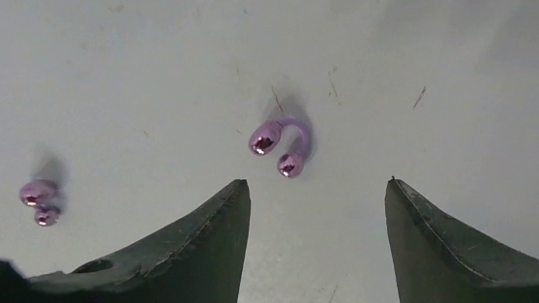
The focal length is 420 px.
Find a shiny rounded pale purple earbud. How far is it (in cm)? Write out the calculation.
Position in the image: (40, 191)
Opposite edges: (37, 180), (42, 225)
Apparent size = √((42 - 37)² + (225 - 180)²) = 45 px
True size ≈ 2.8 cm
Depth = focal length × true size / apparent size = 420 × 2.8 / 45 = 26.1 cm
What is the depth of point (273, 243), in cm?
22.5
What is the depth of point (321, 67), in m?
0.193
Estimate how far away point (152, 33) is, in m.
0.210
